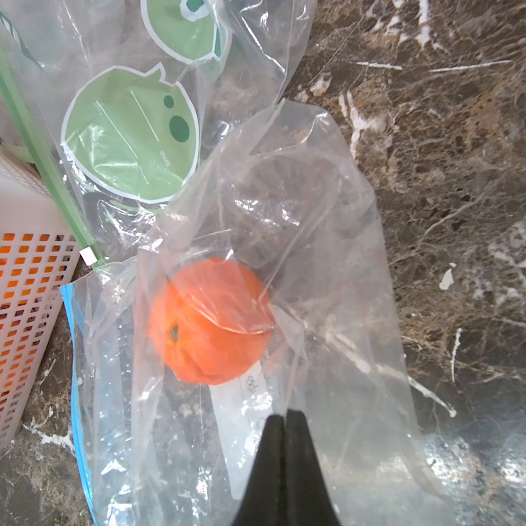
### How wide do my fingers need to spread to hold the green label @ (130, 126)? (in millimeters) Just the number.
102

